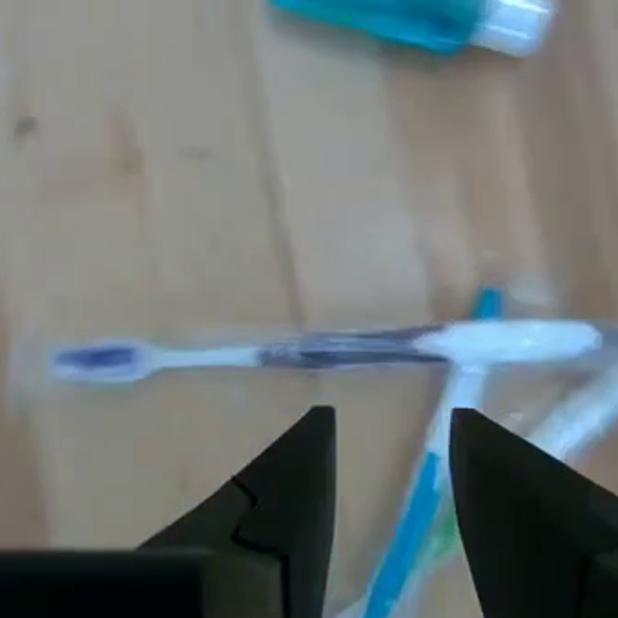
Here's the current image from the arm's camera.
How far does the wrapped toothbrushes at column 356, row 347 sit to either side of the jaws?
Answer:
Left: 5 millimetres.
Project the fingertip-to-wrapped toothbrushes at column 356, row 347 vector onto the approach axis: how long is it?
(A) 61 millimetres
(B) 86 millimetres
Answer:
B
